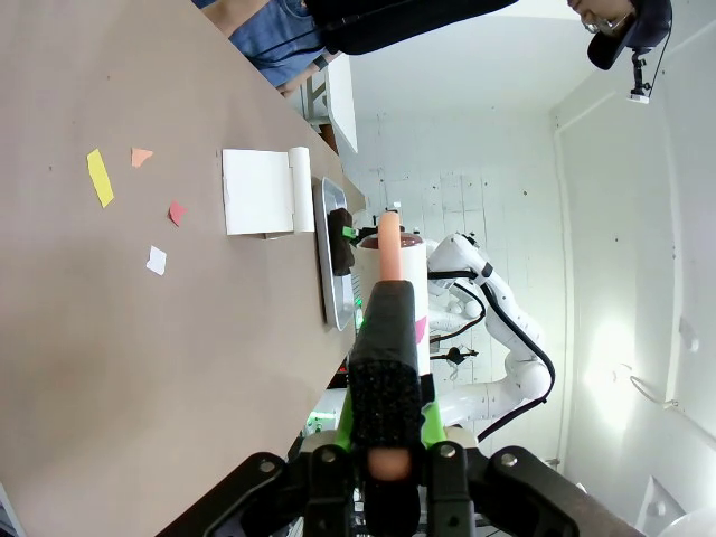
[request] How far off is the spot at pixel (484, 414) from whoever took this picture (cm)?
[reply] About 103.2 cm.
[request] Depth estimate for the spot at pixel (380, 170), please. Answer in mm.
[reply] 4004 mm, roughly.
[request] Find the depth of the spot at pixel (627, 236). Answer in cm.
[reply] Depth: 245.3 cm.
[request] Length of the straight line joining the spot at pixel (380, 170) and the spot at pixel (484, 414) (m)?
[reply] I'd say 3.299 m.
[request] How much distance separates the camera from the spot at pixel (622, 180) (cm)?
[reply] 243.3 cm from the camera.
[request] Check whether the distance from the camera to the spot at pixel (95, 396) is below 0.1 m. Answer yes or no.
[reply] No.
